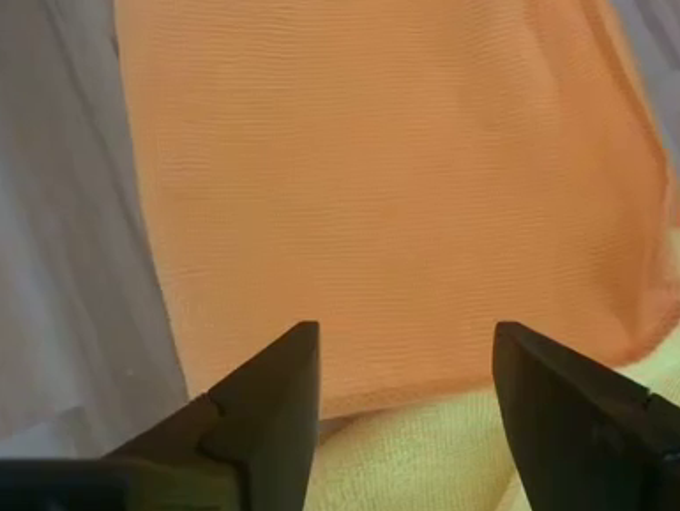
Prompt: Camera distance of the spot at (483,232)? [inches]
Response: About 8.1 inches.

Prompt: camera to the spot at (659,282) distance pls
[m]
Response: About 0.200 meters.

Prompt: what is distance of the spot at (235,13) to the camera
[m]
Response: About 0.207 meters.

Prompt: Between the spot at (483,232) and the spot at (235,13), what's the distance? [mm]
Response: About 120 millimeters.

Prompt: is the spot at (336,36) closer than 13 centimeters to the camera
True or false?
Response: False.

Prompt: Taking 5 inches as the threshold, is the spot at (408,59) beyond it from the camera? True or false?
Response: True.

